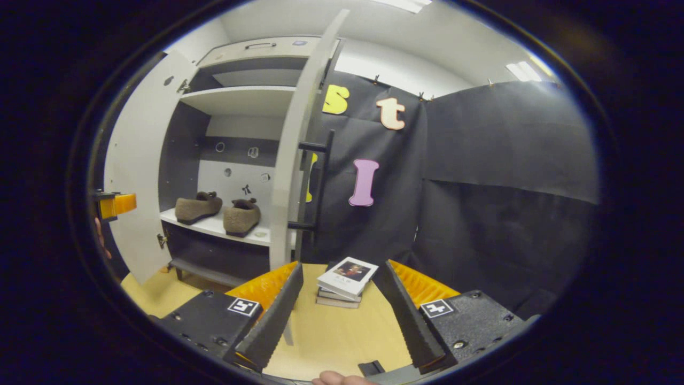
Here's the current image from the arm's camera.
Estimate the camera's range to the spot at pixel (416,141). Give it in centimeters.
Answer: 104.3
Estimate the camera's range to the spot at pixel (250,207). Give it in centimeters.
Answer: 47.0
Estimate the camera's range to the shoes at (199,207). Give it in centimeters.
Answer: 37.7
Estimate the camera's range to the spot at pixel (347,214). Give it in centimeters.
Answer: 107.9
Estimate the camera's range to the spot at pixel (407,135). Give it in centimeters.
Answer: 103.3
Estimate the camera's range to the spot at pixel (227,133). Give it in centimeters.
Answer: 56.8
